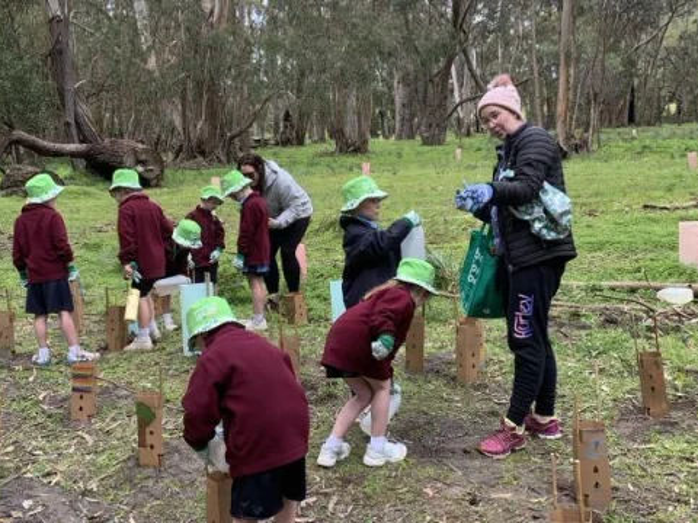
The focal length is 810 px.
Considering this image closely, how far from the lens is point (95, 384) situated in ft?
15.3

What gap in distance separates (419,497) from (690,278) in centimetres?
449

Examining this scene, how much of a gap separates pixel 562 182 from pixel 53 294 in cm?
359

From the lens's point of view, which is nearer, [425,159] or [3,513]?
[3,513]

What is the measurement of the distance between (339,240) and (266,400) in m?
7.49

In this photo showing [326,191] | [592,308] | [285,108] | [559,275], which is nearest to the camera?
[559,275]

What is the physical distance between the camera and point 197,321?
3128mm

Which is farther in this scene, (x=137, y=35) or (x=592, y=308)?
(x=137, y=35)

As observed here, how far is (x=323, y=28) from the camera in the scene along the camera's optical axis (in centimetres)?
2999

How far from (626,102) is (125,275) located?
47.6 m

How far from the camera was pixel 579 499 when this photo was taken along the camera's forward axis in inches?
108

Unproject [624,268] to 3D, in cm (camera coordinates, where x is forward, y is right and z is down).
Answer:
(766, 257, 6)

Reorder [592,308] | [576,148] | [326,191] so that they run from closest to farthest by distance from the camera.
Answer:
[592,308], [326,191], [576,148]

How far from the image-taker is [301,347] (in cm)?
601

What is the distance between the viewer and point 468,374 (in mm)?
5089

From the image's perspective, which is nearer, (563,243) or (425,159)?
(563,243)

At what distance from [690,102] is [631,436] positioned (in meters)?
55.0

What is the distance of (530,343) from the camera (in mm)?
3857

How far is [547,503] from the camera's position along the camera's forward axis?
11.4 feet

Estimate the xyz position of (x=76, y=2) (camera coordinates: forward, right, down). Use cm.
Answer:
(3012, -1016, -967)

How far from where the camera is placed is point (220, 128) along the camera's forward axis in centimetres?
2764

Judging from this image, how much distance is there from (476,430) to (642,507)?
113 centimetres

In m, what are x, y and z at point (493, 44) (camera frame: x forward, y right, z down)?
(48.84, 8.64, -12.98)
